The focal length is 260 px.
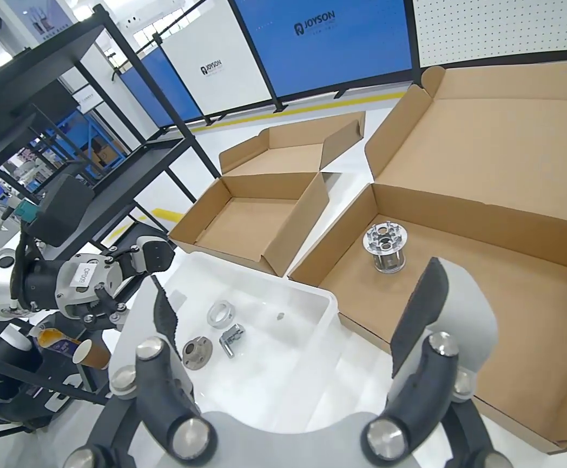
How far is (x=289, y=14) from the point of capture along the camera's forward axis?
177.6 cm

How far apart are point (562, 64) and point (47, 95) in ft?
9.84

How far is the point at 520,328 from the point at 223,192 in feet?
2.14

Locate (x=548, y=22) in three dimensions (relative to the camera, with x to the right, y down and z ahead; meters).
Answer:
(1.188, -0.965, 0.987)

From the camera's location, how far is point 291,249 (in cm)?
45.8

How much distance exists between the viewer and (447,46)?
1.27m

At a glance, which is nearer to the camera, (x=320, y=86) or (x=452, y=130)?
(x=452, y=130)

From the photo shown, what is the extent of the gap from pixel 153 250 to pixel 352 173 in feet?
1.30

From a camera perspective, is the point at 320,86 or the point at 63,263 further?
the point at 320,86

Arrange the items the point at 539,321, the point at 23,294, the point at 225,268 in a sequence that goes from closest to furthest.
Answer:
1. the point at 539,321
2. the point at 23,294
3. the point at 225,268

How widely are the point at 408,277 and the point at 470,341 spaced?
0.953 ft

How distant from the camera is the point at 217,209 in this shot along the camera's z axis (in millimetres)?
703

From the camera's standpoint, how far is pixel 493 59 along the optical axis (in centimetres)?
122.3

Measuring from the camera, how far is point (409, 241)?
37.3 cm

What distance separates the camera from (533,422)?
0.19 meters

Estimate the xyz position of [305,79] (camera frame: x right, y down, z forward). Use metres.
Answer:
(0.168, -1.202, 2.044)

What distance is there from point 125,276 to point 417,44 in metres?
1.76

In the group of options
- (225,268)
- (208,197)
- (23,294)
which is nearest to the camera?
(23,294)

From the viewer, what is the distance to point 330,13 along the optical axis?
160.0cm

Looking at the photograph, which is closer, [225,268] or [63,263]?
[63,263]

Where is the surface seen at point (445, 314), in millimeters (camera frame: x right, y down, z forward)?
(49, 25, 74)

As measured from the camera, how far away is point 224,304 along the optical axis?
457mm

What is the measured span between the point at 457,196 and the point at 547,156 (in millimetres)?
109
